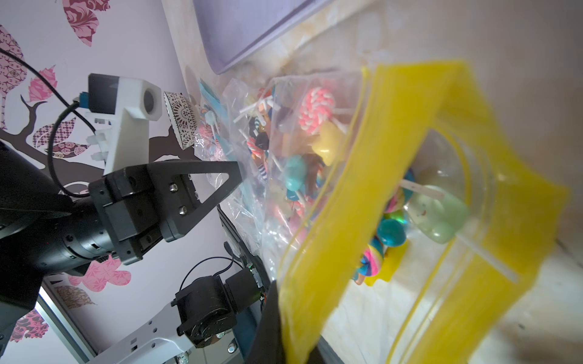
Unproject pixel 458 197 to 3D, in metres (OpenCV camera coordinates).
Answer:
(0.072, 0.008, 0.085)

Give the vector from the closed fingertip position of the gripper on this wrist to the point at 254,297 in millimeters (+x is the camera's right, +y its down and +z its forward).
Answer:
(-58, 161, 288)

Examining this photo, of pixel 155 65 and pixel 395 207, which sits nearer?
pixel 395 207

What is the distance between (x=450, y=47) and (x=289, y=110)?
0.097 m

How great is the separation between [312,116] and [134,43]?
0.596 meters

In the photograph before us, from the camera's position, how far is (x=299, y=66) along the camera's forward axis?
0.141 meters

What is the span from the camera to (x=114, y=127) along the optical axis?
0.561ft

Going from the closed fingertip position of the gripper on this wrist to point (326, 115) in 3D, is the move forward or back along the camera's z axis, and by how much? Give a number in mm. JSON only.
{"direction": "forward", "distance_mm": 25}

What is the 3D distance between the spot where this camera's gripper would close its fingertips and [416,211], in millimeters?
71

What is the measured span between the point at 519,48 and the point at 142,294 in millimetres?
848

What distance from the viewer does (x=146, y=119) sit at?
195mm

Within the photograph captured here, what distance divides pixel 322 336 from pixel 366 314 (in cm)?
12.2

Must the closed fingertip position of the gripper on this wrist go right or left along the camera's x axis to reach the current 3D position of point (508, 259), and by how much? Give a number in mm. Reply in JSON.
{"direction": "right", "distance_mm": 86}

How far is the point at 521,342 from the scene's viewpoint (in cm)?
8.4

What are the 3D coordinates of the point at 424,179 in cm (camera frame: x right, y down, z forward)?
(6.4, 0.1, 9.4)

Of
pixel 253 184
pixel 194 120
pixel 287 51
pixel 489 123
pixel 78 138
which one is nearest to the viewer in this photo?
pixel 489 123

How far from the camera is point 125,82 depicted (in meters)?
0.173

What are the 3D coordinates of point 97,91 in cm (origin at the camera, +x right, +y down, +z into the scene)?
(-15.7, -6.7, 17.1)

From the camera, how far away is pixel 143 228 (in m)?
0.159

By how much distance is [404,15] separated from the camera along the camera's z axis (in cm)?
8.2

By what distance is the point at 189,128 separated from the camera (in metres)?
0.423

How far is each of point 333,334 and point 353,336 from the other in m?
0.042

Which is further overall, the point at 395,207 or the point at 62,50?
the point at 62,50

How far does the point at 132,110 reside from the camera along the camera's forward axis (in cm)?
17.5

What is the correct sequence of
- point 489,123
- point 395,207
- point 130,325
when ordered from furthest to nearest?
point 130,325 → point 395,207 → point 489,123

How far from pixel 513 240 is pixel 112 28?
0.713 meters

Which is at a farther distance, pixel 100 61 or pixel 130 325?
pixel 130 325
